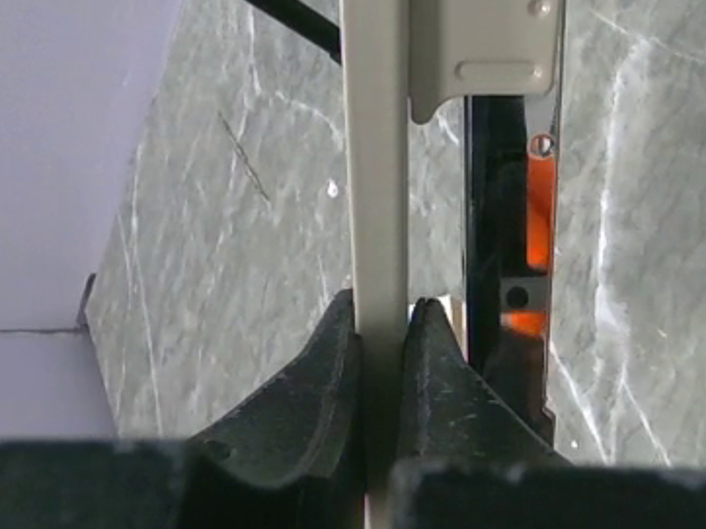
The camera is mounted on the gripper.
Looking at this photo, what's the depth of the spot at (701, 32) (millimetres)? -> The distance from the camera to the spot at (701, 32) is 223 millimetres.
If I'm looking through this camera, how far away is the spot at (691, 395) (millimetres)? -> By my estimate, the spot at (691, 395) is 222 millimetres from the camera.
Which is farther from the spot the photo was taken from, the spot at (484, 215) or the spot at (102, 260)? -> Ranking the spot at (484, 215) and the spot at (102, 260) by depth, the farther comes out as the spot at (102, 260).
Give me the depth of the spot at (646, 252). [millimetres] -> From the viewpoint of this photo, the spot at (646, 252) is 237 millimetres away.
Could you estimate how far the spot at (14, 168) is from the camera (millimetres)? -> Seen from the camera, the spot at (14, 168) lies at a depth of 651 millimetres.
